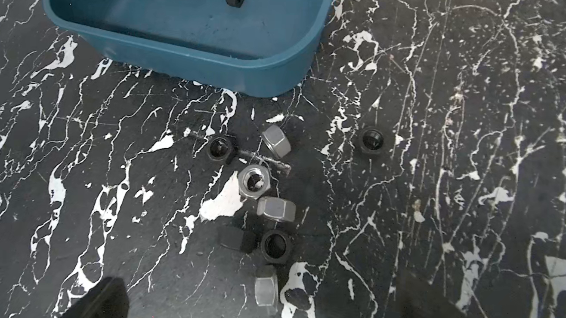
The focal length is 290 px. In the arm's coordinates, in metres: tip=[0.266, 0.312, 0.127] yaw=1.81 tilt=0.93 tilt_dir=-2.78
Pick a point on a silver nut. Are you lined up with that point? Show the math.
Silver nut: at (265, 290)
Spot straight below the gripper: (291, 283)
Error right in the image ≈ -0.015 m
Error up in the image ≈ -0.003 m
Image right, in the arm's axes = (cos(yaw), sin(yaw)) = (cos(1.81), sin(1.81)) = (-0.237, 0.972)
Image up, in the arm's axes = (-sin(yaw), cos(yaw)) = (-0.972, -0.237)
Move = error right × image right + error up × image up = -0.015 × (-0.237, 0.972) + (-0.003) × (-0.972, -0.237) = (0.006, -0.014) m
New position = tip + move = (0.266, 0.312) + (0.006, -0.014) = (0.272, 0.298) m
Length of the move = √(0.006² + (-0.014)²) = 0.015 m
Lined up (within 0.02 m)? 0.015 < 0.02, so yes
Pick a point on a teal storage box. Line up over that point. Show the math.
Teal storage box: at (201, 66)
Spot straight below the gripper: (291, 283)
Error right in the image ≈ -0.057 m
Error up in the image ≈ 0.132 m
Image right, in the arm's axes = (cos(yaw), sin(yaw)) = (cos(1.81), sin(1.81)) = (-0.237, 0.972)
Image up, in the arm's axes = (-sin(yaw), cos(yaw)) = (-0.972, -0.237)
Move = error right × image right + error up × image up = -0.057 × (-0.237, 0.972) + 0.132 × (-0.972, -0.237) = (-0.115, -0.087) m
New position = tip + move = (0.266, 0.312) + (-0.115, -0.087) = (0.151, 0.225) m
Length of the move = √((-0.115)² + (-0.087)²) = 0.144 m
Lined up before moving (within 0.02 m)? 0.144 ≥ 0.02, so no
